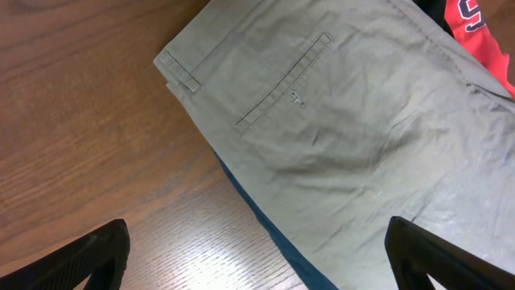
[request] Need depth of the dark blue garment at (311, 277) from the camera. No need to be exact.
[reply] The camera is 309 mm from the dark blue garment at (311, 277).
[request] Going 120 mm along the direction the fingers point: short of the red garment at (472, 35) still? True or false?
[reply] true
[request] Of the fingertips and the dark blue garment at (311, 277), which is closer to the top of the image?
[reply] The fingertips are closer to the top edge than the dark blue garment at (311, 277).
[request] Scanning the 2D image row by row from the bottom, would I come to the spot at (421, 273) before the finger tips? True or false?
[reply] True.
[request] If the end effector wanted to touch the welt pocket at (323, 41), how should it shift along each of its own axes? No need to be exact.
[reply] Measured from the fingertips in the gripper's frame, the welt pocket at (323, 41) lies 69 mm right, 56 mm up and 220 mm forward.
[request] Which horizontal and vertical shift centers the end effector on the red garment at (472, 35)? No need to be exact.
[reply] 268 mm right and 60 mm up should do it.
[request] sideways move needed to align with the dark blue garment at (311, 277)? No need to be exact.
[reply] From here, 67 mm right.
